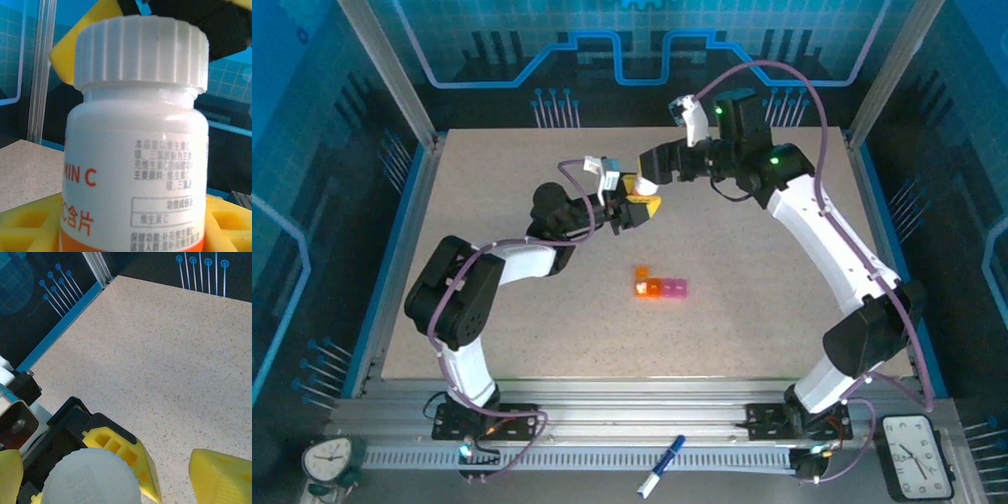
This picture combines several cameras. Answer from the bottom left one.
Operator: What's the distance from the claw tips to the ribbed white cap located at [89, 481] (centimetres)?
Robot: My estimate: 1.2 centimetres.
